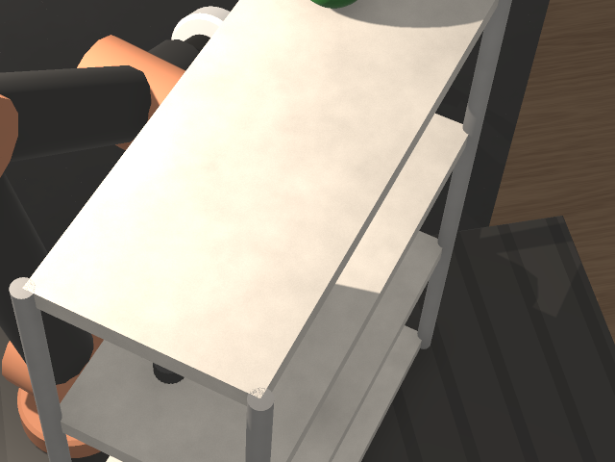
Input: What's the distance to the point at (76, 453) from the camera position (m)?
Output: 1.364 metres
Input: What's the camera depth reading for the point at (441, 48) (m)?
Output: 0.999 metres
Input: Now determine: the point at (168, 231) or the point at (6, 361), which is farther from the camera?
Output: the point at (6, 361)
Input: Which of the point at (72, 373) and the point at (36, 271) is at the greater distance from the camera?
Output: the point at (72, 373)
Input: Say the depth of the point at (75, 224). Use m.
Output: 0.890 metres
